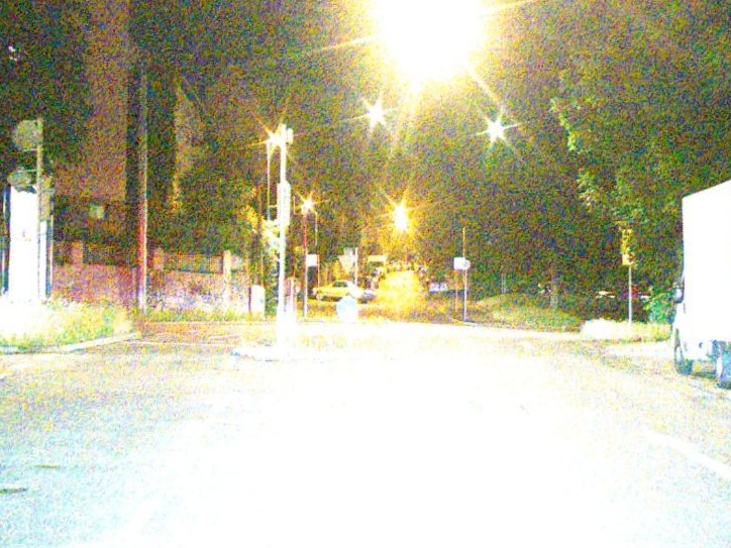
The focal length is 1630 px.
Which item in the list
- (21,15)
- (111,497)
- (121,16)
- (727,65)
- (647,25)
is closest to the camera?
(111,497)

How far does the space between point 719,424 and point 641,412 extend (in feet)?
5.37

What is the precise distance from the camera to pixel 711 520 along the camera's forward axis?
34.9 feet

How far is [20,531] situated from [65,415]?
7832 millimetres

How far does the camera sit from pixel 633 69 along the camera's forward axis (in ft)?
116

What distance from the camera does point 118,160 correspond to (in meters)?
65.4

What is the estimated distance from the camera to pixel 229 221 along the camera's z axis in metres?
68.9

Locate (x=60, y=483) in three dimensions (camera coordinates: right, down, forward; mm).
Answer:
(-2251, 1475, 12148)

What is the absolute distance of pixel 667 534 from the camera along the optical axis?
10052 millimetres

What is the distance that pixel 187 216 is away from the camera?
75514 millimetres

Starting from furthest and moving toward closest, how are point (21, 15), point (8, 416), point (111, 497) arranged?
point (21, 15) → point (8, 416) → point (111, 497)

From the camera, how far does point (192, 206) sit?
6882 cm

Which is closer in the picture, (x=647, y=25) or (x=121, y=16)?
(x=647, y=25)

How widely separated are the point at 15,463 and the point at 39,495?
208cm

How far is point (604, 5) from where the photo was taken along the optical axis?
3705cm

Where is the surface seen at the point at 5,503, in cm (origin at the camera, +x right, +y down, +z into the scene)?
(-242, 147, 1109)

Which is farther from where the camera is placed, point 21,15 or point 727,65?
point 21,15

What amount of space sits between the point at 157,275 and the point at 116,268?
1.86 meters

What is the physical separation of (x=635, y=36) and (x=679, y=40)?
103 cm

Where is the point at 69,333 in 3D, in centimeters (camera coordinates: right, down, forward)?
(-568, 110, 3158)

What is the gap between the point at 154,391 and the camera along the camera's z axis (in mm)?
21974

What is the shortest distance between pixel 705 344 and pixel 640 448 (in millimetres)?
12915

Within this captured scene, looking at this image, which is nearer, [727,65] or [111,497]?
[111,497]
